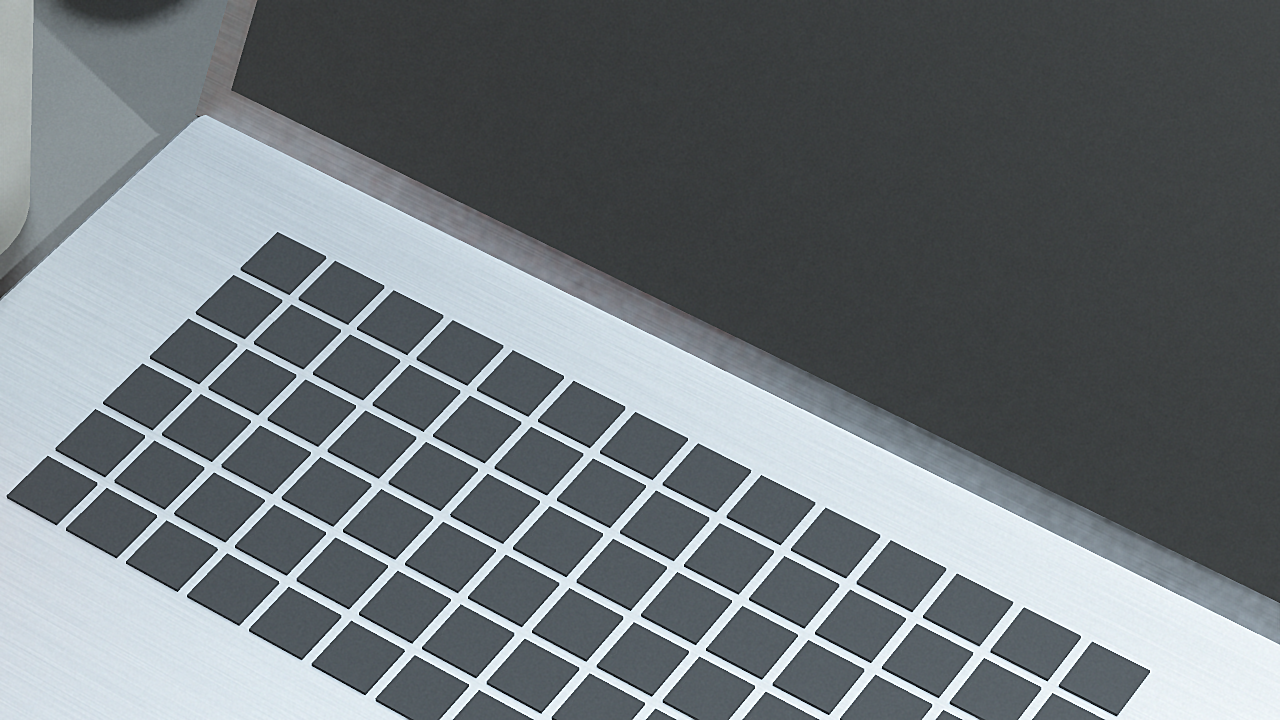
> What's the depth to the point at <150, 699>?
About 0.980 m.
> the depth at the point at <977, 19>?
About 1.004 m.
> What distance separates the point at <772, 541> from the camera?
About 1.014 m.
> How far does the point at <328, 246> lie from the point of view of this shot?
About 1.082 m.
